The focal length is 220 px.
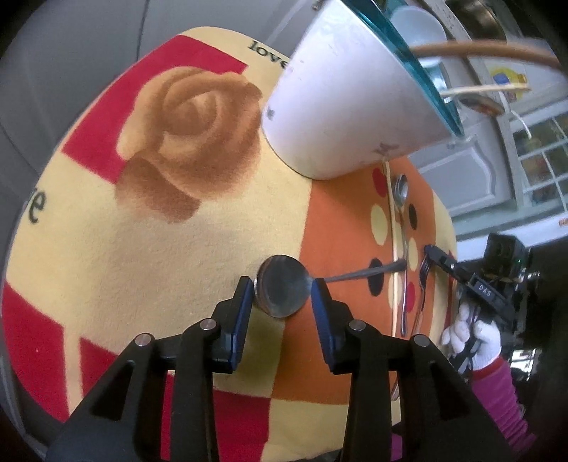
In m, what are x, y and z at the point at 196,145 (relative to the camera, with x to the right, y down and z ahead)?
(-0.054, -0.056, 0.125)

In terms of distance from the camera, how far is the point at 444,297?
0.287 meters

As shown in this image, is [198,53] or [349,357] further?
[198,53]

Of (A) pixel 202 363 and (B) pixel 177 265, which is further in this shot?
(B) pixel 177 265

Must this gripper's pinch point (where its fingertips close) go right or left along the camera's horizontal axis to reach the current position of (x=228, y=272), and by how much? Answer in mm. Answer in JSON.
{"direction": "left", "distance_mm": 30}

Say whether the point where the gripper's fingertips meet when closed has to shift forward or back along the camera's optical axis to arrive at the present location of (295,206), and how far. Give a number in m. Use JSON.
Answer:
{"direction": "forward", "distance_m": 0.024}

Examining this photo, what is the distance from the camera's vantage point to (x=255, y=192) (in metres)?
0.141

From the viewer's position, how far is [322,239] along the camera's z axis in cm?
16.2

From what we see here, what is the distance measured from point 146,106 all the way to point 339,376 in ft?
0.818

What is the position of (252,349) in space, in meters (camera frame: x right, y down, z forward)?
(-0.017, 0.071, 0.118)

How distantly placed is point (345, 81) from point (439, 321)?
0.363 metres

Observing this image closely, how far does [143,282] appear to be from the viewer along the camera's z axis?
96 millimetres

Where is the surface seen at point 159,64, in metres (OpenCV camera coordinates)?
(-0.099, -0.136, 0.117)

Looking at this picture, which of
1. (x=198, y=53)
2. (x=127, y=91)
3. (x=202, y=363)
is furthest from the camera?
(x=198, y=53)

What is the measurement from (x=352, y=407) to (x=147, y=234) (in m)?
0.119

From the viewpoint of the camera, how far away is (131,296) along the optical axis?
9.1 centimetres

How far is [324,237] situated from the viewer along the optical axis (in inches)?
6.44

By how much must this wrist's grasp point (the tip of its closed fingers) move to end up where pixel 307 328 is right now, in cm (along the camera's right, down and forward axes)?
(1.9, 3.1, 1.0)

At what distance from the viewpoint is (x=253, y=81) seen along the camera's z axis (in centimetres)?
16.1

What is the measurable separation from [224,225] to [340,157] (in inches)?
3.29

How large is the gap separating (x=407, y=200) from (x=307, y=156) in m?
0.185

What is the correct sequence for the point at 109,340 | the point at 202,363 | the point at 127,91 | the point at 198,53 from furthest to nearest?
the point at 198,53, the point at 127,91, the point at 109,340, the point at 202,363

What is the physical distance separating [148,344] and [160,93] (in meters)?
0.155

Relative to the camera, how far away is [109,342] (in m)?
0.078

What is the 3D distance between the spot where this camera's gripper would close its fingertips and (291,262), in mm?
19

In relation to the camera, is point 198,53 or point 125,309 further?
point 198,53

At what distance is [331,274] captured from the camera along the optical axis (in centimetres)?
16.0
